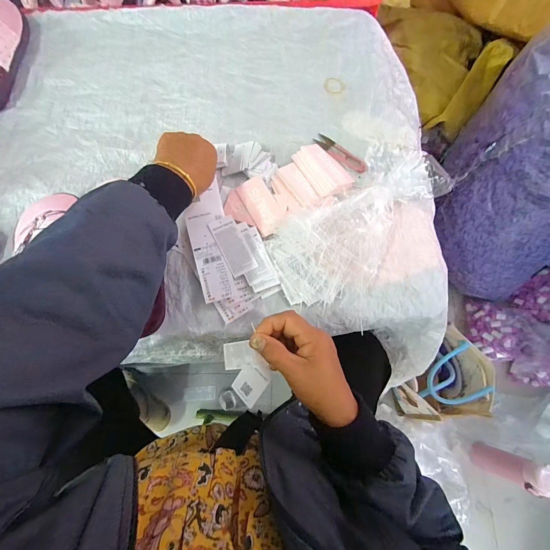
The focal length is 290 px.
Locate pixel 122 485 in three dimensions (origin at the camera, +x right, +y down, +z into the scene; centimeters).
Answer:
(-11.6, 16.0, 21.9)

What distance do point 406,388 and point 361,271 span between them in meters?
0.46

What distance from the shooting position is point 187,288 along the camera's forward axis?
41.5 cm

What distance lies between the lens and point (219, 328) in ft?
1.32

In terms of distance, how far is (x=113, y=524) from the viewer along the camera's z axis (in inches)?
7.21

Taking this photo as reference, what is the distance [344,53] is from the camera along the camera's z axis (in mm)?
553

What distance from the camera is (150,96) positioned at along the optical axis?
52.6 cm

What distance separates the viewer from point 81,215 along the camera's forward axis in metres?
0.25

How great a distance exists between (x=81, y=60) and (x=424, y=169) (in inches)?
25.31

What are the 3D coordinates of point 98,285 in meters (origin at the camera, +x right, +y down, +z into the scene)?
(-0.150, 0.009, 0.245)

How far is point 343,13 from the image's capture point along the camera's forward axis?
0.58 metres

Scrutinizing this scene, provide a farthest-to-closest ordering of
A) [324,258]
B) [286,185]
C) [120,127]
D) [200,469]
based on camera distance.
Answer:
[120,127], [286,185], [324,258], [200,469]

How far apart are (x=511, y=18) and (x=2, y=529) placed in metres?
1.28

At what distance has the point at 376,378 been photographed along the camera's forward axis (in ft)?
1.56

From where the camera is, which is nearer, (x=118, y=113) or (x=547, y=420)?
(x=118, y=113)

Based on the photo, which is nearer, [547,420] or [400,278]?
[400,278]

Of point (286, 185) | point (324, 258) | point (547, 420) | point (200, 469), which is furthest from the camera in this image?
point (547, 420)

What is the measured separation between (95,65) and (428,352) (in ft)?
2.59

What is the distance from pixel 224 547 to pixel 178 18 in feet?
2.59

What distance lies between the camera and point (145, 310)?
0.28m

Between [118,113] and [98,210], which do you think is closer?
[98,210]

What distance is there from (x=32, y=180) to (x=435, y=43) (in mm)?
1116

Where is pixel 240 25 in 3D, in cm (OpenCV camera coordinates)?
(-6.8, -49.1, 56.7)
